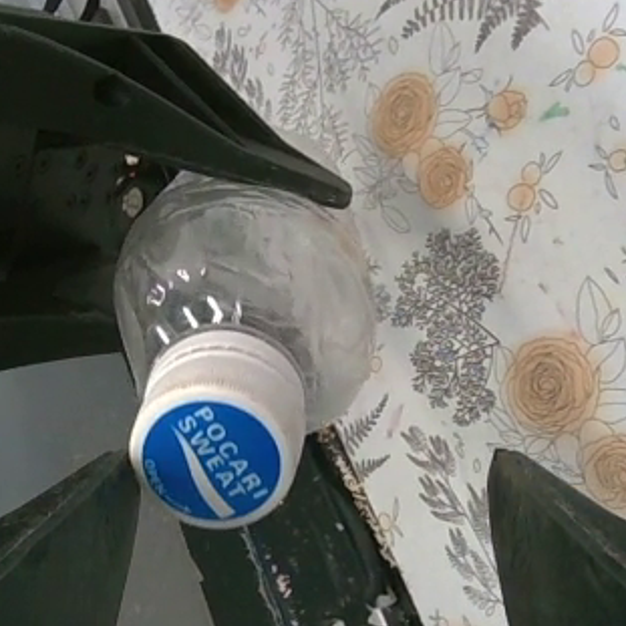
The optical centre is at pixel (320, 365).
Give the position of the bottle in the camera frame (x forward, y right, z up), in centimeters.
[17.0, -1.7, 1.8]
